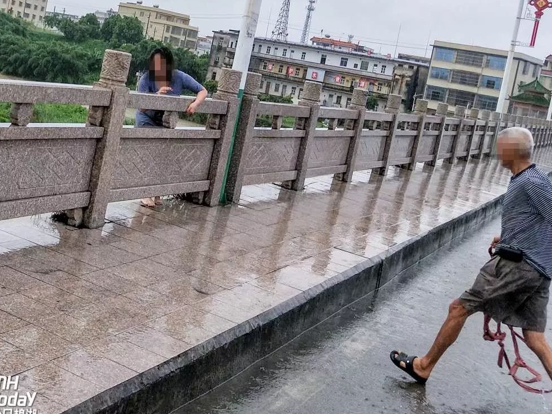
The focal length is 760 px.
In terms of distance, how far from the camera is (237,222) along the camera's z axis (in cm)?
784

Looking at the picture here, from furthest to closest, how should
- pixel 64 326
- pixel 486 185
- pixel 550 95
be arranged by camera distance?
pixel 550 95, pixel 486 185, pixel 64 326

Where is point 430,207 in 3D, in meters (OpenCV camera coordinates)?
(2.39, 0.00, 11.69)

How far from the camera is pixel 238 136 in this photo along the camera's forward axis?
867 centimetres

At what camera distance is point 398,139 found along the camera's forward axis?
15.4 meters

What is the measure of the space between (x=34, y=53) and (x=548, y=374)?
8.62 meters

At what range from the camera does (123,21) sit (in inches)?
600

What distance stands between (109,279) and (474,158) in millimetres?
19713

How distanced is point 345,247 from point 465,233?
4914 millimetres

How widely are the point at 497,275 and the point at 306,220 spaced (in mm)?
4037

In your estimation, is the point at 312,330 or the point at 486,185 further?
the point at 486,185

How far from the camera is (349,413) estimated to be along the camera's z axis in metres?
4.55

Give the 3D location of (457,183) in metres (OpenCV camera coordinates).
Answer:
(3.81, -0.49, 15.90)

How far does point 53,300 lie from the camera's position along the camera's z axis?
14.7 ft

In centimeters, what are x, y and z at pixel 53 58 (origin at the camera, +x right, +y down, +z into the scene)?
(-329, -219, 1118)

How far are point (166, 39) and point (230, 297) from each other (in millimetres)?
13173

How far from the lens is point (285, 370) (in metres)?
5.08

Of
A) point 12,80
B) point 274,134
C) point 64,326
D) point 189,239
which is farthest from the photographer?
point 274,134

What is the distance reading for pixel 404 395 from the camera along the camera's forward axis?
4.98 metres

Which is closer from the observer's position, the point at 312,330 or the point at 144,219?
the point at 312,330

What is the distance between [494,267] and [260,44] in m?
66.1

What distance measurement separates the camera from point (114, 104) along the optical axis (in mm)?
6219
